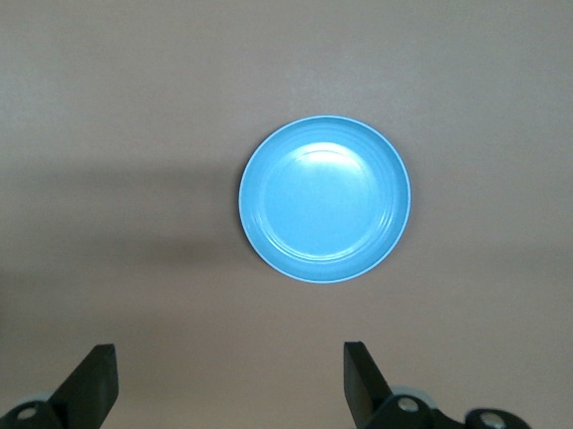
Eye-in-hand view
Give the two-axis move, ignoring depth, that centers the gripper on the blue plate at (326, 191).
A. left by 9.8cm, then down by 4.4cm
B. right by 9.8cm, then down by 4.4cm
C. right by 9.8cm, then up by 4.4cm
D. left by 9.8cm, then up by 4.4cm
C
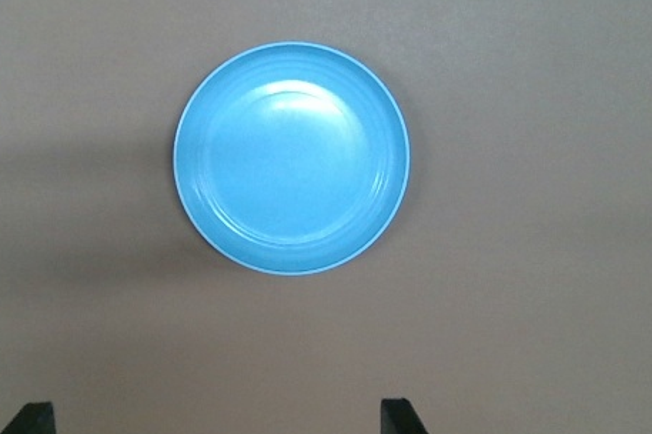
Give the two-axis move, ignoring depth, that centers the gripper on the blue plate at (291, 154).
A. right by 4.5cm, then up by 6.7cm
B. left by 4.5cm, then down by 6.7cm
C. left by 4.5cm, then up by 6.7cm
D. right by 4.5cm, then down by 6.7cm
A
